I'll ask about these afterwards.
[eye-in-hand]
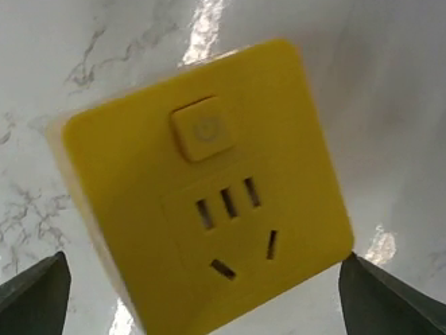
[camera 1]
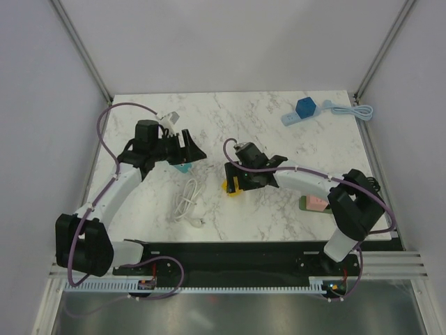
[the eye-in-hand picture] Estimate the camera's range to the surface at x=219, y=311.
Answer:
12.3 centimetres, roughly.
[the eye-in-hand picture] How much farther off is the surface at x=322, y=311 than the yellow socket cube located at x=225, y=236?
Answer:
It's 7.3 centimetres deeper.
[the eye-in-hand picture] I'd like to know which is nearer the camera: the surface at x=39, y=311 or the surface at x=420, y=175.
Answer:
The surface at x=39, y=311 is nearer the lens.
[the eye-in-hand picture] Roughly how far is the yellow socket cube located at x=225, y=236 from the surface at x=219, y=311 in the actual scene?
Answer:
My estimate is 1.8 centimetres.
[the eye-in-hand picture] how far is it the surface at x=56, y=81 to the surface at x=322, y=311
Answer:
Around 13.2 centimetres.
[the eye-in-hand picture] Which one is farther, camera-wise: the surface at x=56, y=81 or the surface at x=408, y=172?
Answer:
The surface at x=56, y=81 is deeper.
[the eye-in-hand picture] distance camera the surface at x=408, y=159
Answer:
17.0 centimetres from the camera.
